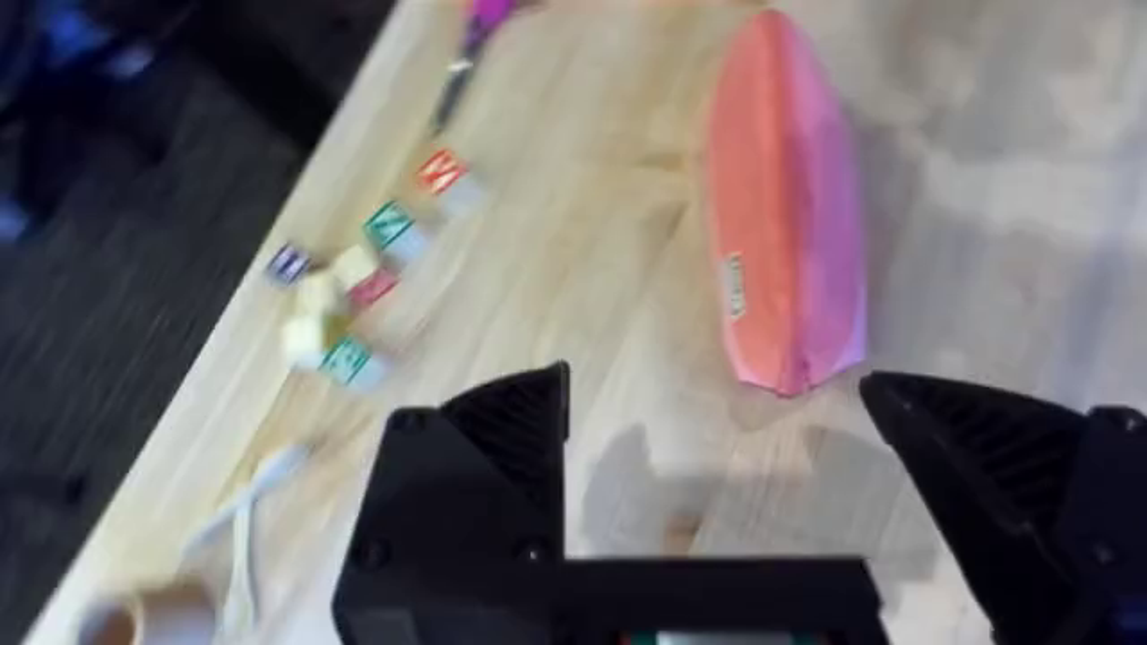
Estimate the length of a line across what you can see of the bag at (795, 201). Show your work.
Physical size ≈ 7.9 cm
Endpoints: (712, 209), (857, 196)
Apparent size = √((857 - 712)² + (209 - 196)²) = 146 px
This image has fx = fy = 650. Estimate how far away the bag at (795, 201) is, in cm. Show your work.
Depth = focal length × physical size / apparent size = 650 × 7.9 / 146 = 35.2 cm
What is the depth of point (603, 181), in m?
0.473
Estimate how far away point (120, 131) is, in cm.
196.3
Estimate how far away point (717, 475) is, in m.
0.394
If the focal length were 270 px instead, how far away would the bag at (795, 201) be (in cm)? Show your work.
Depth = focal length × physical size / apparent size = 270 × 7.9 / 146 = 14.6 cm
